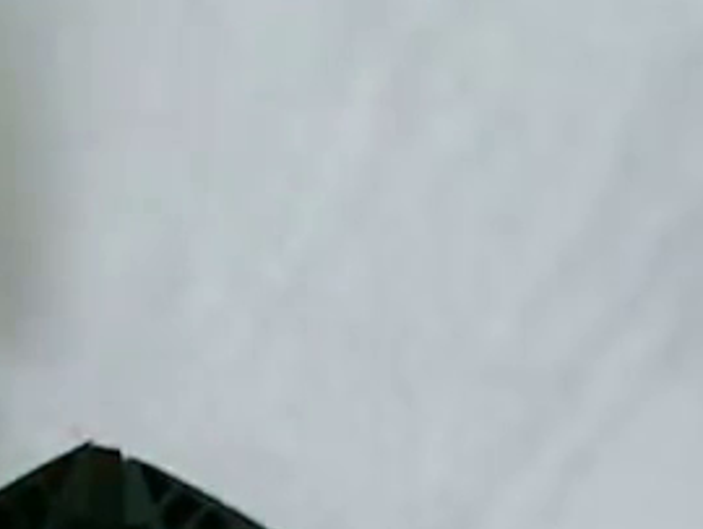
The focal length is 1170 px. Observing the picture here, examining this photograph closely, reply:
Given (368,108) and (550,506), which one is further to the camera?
(550,506)

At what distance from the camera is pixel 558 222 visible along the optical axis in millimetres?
131

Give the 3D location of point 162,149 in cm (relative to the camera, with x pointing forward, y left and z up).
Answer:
(11.9, 1.9, 1.2)

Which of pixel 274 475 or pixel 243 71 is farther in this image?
pixel 274 475

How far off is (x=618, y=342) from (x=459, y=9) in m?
0.045

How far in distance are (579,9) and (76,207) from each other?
0.053 metres

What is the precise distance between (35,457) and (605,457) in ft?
0.227

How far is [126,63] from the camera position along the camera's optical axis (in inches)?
4.48

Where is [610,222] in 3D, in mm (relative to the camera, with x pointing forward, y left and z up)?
(132, -27, 4)

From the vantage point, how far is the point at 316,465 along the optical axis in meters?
0.142

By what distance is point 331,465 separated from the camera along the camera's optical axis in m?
0.142

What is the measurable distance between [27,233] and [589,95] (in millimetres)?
59

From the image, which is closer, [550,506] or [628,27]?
[628,27]

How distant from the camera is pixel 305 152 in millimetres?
122

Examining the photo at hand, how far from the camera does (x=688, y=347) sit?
0.142 m

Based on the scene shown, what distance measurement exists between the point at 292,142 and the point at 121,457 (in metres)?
0.039

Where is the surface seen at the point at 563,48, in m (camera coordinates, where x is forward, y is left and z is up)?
(0.122, -0.021, 0.021)

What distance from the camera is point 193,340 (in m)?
0.130

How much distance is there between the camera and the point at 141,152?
119mm

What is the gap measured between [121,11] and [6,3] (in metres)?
0.011

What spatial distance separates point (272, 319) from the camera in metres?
0.131
